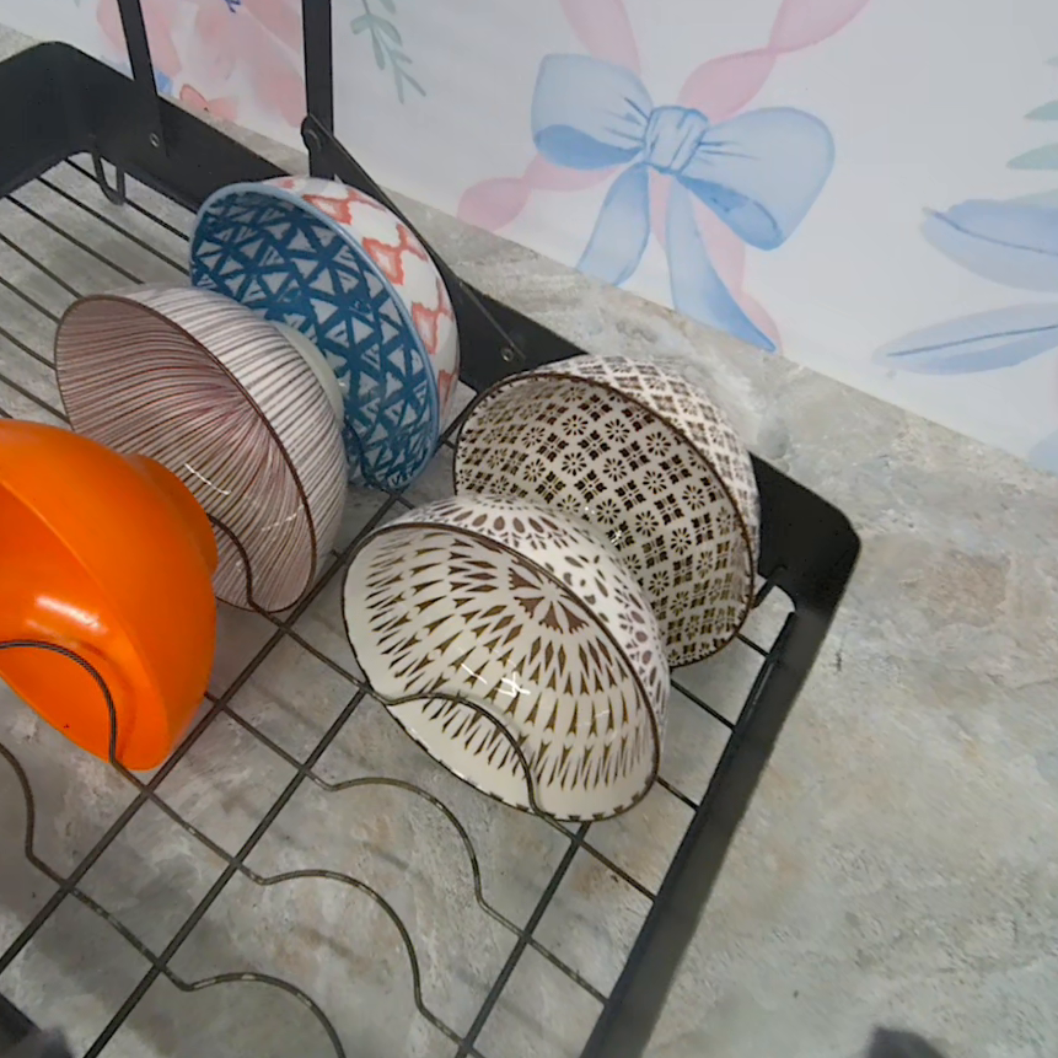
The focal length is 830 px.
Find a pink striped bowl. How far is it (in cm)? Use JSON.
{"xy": [187, 382], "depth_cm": 31.2}
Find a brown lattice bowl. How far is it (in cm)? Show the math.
Position in the image: (589, 434)
Endpoints: (506, 378), (753, 583)
Apparent span = √((753 − 506)² + (583 − 378)²) = 321 px
Actual span ≈ 10.4 cm
Distance from the camera = focal length × actual span ÷ apparent span = 830 × 10.4 ÷ 321 = 26.9 cm
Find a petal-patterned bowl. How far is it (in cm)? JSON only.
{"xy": [302, 250], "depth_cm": 27.6}
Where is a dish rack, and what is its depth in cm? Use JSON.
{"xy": [352, 971], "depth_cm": 27.8}
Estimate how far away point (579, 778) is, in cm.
28.5
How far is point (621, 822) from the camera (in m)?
0.312
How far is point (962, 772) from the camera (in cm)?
34.2
